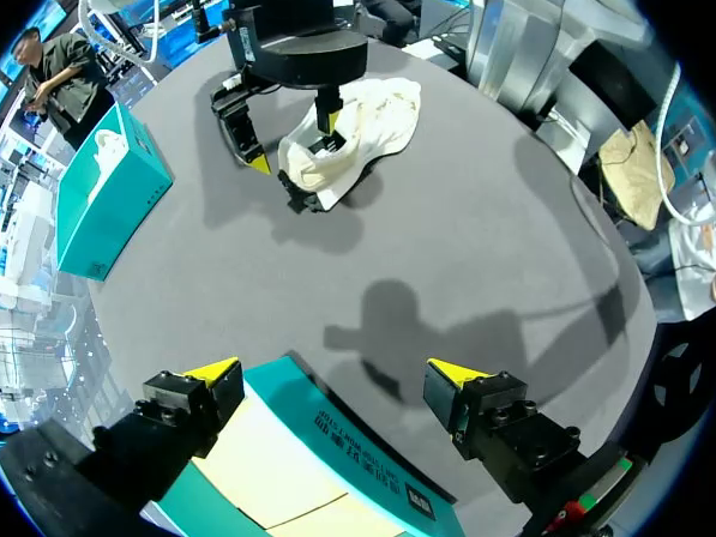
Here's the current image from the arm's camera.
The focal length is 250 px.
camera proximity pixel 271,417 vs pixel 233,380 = pixel 233,380
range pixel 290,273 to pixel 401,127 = 27.4 centimeters
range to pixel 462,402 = 7.5 centimeters
